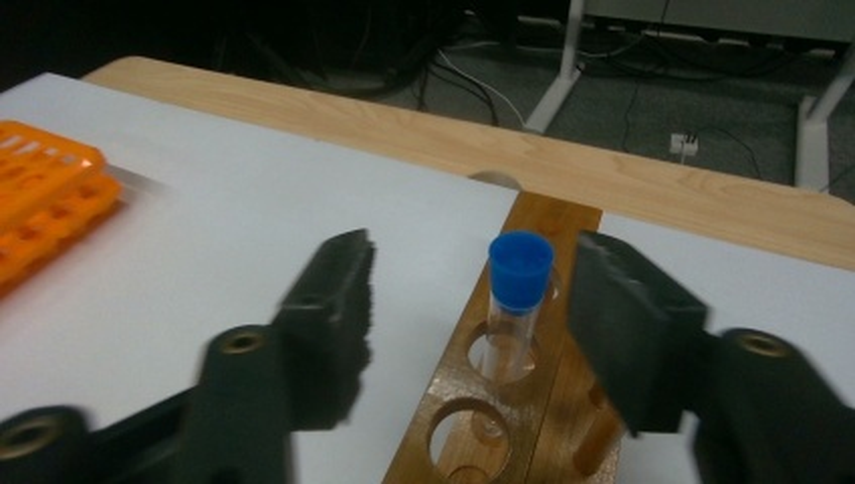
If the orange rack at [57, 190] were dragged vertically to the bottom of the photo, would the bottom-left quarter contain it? yes
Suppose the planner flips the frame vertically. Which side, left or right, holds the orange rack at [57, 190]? left
